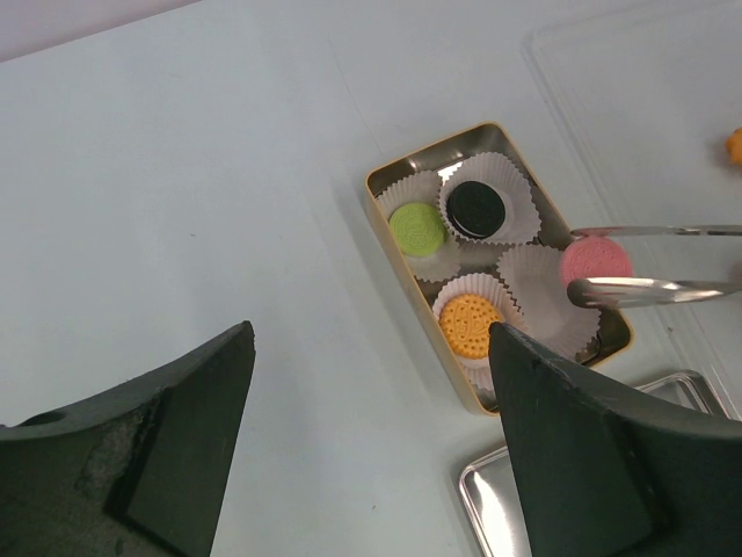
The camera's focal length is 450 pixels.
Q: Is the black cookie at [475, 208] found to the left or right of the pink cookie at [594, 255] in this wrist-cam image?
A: left
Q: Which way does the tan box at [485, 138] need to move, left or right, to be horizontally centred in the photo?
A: left
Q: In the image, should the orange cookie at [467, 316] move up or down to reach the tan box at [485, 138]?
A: up
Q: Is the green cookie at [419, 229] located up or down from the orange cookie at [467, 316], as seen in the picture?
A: up
